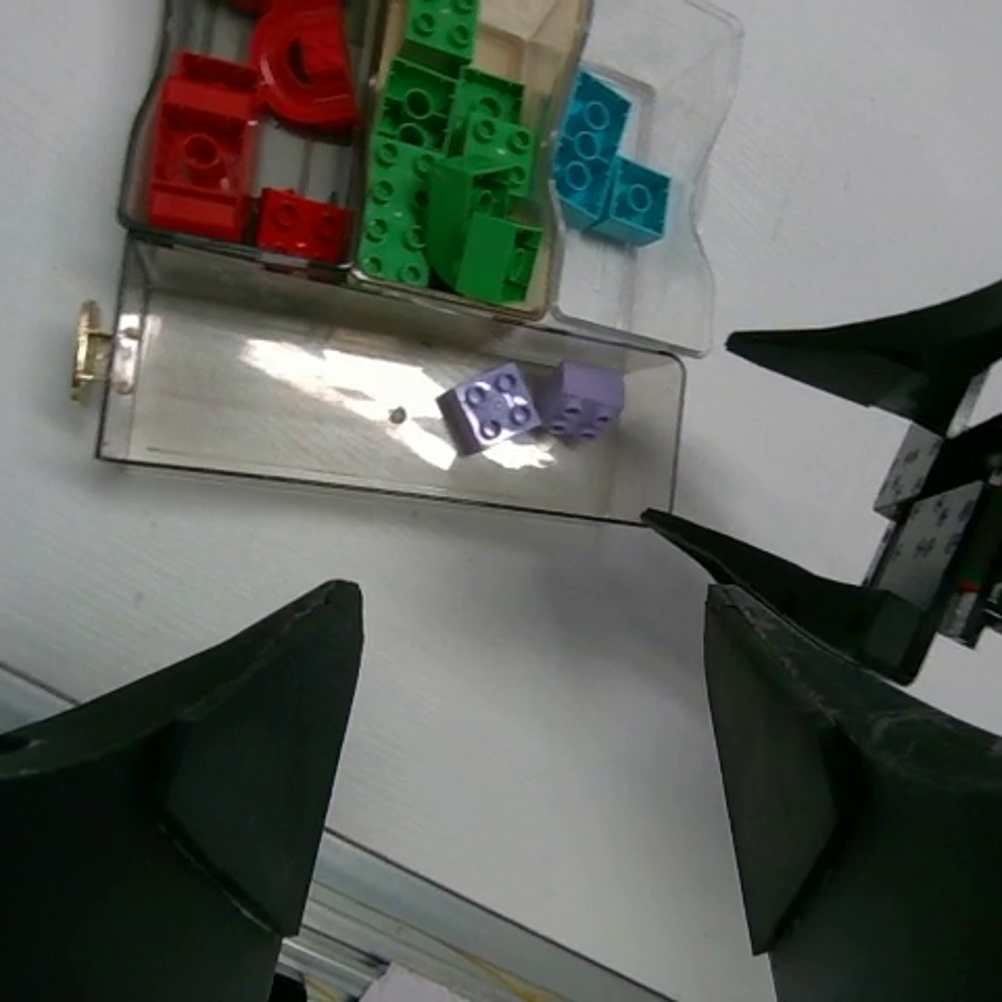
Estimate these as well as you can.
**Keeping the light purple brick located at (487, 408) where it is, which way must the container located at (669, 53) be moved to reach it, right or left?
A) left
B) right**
A

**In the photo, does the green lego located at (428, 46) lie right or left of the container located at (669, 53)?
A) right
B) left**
B

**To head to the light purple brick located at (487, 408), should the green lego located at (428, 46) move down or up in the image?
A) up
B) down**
B

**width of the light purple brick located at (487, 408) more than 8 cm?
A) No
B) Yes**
A

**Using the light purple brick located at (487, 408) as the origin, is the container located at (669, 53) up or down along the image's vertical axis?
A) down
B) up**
B

